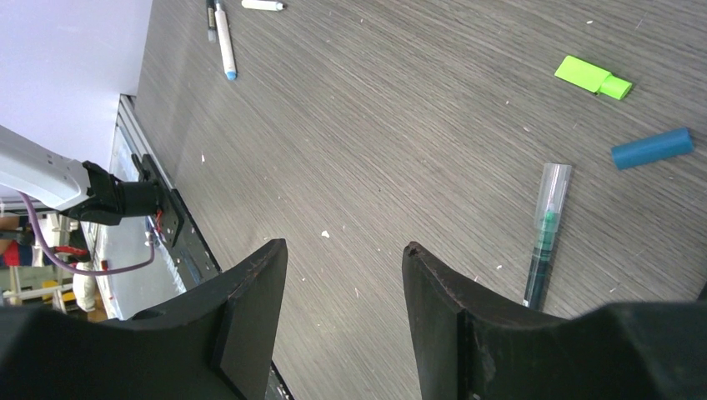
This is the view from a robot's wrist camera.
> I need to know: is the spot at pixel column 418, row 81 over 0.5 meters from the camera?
no
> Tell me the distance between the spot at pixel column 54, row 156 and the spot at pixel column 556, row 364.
around 0.614 meters
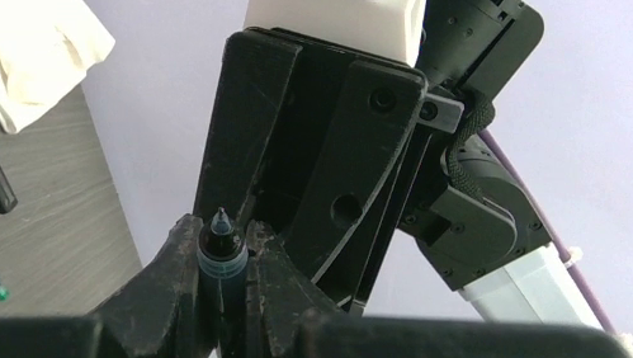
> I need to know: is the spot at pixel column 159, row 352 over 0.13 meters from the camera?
no
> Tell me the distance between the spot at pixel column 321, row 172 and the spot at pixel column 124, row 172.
around 0.664 meters
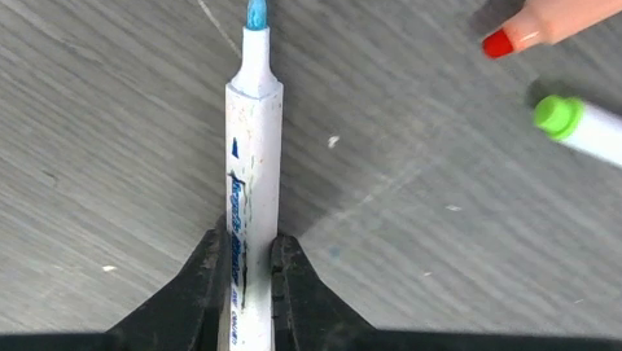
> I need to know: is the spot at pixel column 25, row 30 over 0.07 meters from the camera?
yes
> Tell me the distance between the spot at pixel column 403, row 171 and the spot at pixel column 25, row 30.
around 0.094 meters
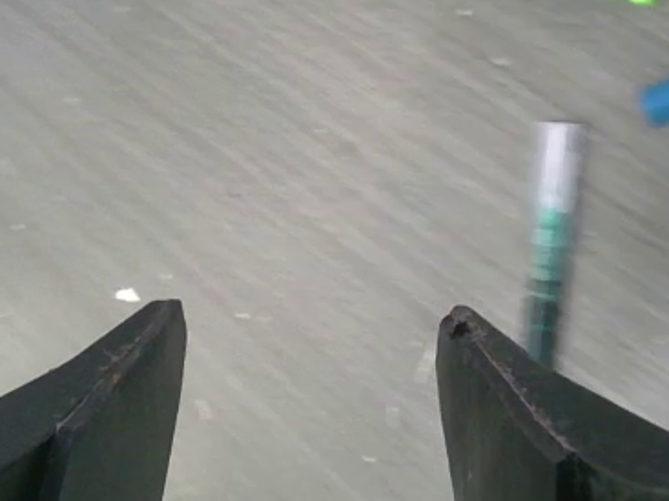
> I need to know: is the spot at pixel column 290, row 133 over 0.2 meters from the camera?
yes
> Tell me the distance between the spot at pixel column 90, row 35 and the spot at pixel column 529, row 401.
around 0.322 meters
